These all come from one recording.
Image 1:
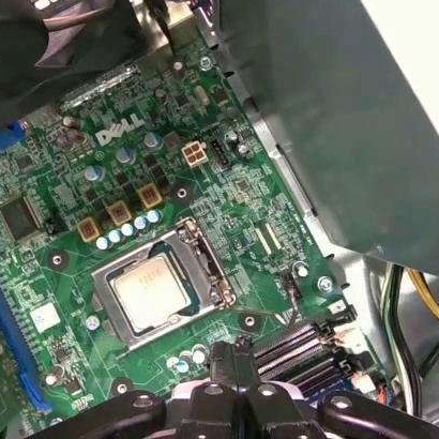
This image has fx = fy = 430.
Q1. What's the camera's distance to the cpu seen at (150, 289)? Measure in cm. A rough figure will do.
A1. 22 cm

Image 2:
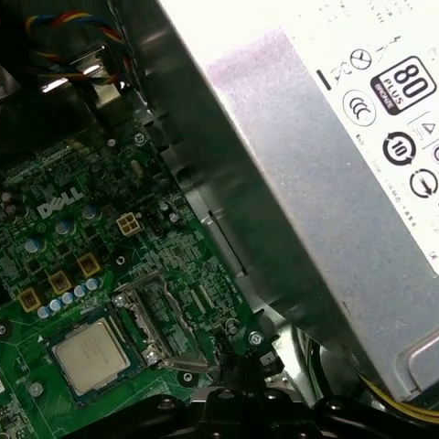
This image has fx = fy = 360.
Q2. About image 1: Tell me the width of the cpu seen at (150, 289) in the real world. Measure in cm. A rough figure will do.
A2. 3 cm

